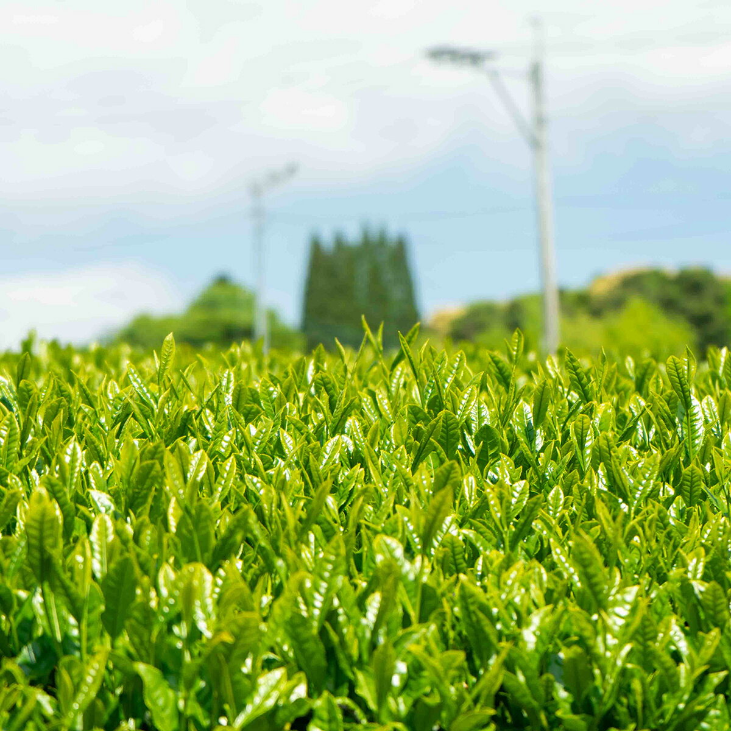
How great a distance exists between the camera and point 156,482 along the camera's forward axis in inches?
83.6

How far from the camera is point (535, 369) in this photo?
14.4 feet

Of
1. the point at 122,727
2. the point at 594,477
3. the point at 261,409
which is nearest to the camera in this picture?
the point at 122,727

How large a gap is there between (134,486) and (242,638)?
686 mm

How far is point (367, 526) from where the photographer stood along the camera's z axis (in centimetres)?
214

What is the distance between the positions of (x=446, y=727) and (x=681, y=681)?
477 millimetres

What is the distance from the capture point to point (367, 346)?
4.27 m

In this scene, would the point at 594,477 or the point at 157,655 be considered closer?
the point at 157,655

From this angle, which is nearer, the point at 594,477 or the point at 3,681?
the point at 3,681

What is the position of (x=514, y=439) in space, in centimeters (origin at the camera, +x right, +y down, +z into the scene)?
(48, 24, 274)

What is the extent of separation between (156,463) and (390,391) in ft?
4.21

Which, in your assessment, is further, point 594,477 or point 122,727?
point 594,477

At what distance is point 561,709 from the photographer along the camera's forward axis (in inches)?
66.1

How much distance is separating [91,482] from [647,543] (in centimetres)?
146

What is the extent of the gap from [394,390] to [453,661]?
5.32 feet

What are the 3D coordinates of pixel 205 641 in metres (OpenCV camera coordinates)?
(-0.32, 0.55, 1.68)

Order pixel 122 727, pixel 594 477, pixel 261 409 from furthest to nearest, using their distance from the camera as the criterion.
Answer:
pixel 261 409
pixel 594 477
pixel 122 727

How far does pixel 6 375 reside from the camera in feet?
11.0

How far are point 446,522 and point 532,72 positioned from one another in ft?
72.8

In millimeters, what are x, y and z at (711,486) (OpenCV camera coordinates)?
(1001, 349, 2461)

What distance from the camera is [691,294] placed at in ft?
257

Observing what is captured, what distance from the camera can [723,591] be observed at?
1.85m

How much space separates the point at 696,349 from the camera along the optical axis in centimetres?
6625
